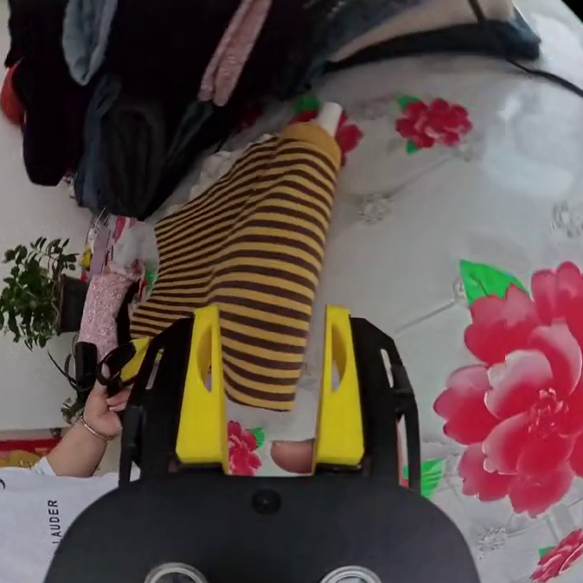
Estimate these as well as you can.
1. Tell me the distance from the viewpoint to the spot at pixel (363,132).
Close to 0.209 metres.
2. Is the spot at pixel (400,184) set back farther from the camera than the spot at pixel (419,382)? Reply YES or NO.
YES
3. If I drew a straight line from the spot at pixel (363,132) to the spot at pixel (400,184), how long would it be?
~0.074 metres
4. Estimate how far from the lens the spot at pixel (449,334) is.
The depth is 0.145 metres.
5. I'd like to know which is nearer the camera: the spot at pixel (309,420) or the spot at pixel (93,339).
The spot at pixel (309,420) is nearer the lens.
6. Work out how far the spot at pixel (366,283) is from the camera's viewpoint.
Close to 0.187 metres.
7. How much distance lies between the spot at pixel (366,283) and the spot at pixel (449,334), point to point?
Around 0.073 metres.
